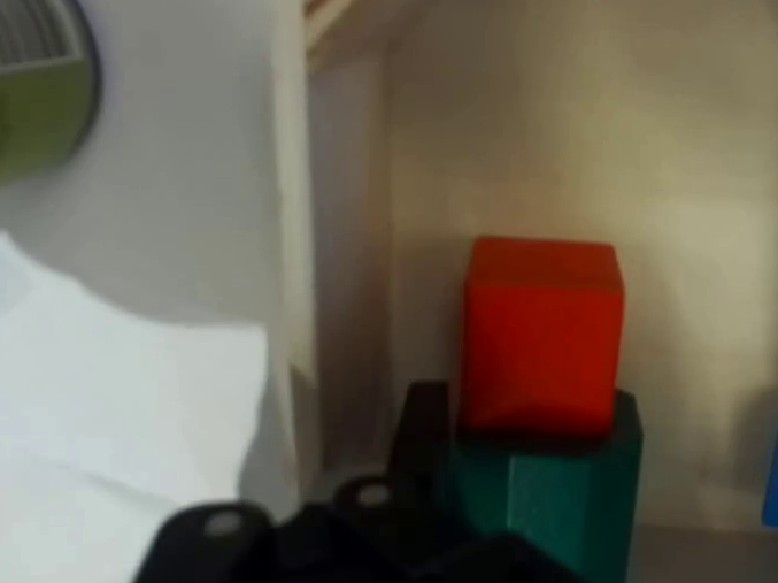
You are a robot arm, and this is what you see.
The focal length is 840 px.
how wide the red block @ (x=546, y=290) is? approximately 2.9 cm
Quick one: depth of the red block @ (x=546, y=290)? approximately 15.7 cm
